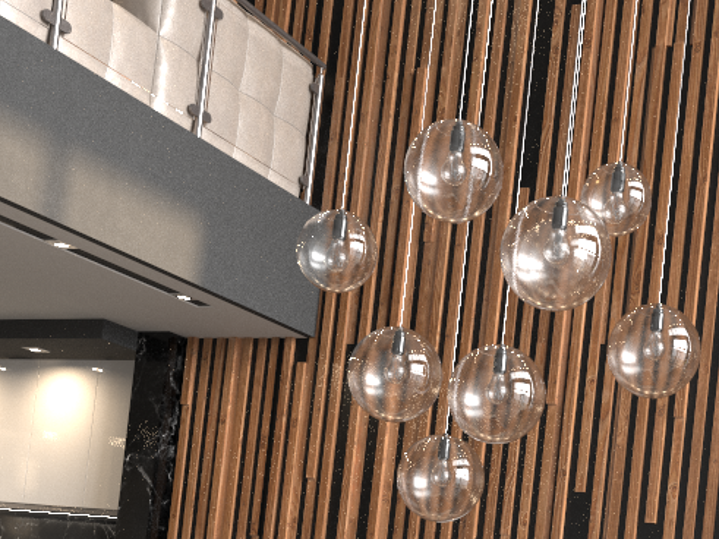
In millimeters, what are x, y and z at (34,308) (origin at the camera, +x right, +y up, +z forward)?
(-1573, -211, 6609)

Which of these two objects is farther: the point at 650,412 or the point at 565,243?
the point at 650,412

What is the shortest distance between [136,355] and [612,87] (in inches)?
107

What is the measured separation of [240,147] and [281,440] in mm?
1361

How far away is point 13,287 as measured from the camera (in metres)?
6.22

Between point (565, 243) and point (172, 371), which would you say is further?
point (172, 371)

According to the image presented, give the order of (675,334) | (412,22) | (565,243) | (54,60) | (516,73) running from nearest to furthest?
(565,243) < (675,334) < (54,60) < (516,73) < (412,22)

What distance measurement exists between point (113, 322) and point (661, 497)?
115 inches

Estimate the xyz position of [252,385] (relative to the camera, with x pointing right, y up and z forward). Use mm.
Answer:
(-535, -577, 6547)

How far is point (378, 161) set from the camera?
647 cm

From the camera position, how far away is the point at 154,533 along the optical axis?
651cm

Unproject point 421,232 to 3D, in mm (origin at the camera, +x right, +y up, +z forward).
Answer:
(293, 170, 6276)

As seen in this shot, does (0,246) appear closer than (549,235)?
No

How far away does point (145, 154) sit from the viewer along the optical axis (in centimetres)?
548

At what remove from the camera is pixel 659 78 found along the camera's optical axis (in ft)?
19.1

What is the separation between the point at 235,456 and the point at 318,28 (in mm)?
2171

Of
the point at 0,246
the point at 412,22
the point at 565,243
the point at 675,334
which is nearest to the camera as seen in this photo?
the point at 565,243

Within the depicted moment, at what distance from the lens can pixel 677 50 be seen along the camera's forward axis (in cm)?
582

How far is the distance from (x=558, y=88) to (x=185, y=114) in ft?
5.45

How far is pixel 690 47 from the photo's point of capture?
582 cm

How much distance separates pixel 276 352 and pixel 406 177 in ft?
11.9

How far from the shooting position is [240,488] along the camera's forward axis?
21.0 ft

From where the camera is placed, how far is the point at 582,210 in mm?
2713
